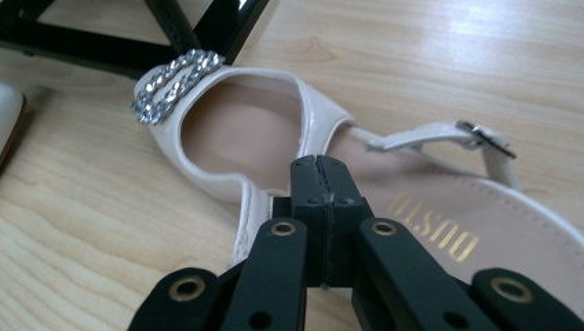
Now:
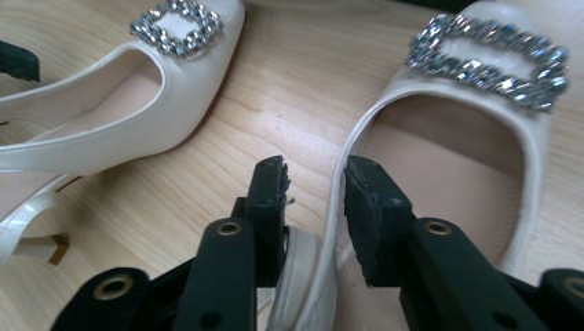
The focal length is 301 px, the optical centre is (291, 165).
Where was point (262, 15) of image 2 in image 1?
[53, 98]
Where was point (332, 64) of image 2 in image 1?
[101, 138]
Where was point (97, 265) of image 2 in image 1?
out of view
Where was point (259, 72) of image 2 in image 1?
[41, 148]
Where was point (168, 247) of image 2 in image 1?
out of view
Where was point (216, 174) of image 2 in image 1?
out of view
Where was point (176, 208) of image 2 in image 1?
out of view
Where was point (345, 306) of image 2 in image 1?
out of view
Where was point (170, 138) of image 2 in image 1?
out of view
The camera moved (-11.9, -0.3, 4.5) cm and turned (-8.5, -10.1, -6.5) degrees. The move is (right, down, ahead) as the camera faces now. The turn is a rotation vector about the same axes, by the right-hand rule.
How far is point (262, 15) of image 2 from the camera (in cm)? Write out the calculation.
Same point in image 1: (53, 98)
Lens distortion: small
Without the rotation = (53, 98) rotated by (8.5, 10.1, 6.5) degrees = (131, 37)
Parallax in x = 131 − 262 = -131 px
Pixels from centre = 131 − 291 = -160 px
Depth = (focal length × move right − pixels from centre × move ahead) / parallax = (301 × (-11.9) − (-160) × 4.5) / (-131) = (-3581.9 − (-720)) / (-131) = -2861.9 / (-131) = 21.8 cm
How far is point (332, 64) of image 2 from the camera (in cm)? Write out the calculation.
Same point in image 1: (101, 138)
Lens distortion: small
Without the rotation = (101, 138) rotated by (8.5, 10.1, 6.5) degrees = (171, 79)
Parallax in x = 171 − 332 = -161 px
Pixels from centre = 171 − 291 = -120 px
Depth = (focal length × move right − pixels from centre × move ahead) / parallax = (301 × (-11.9) − (-120) × 4.5) / (-161) = (-3581.9 − (-540)) / (-161) = -3041.9 / (-161) = 18.9 cm
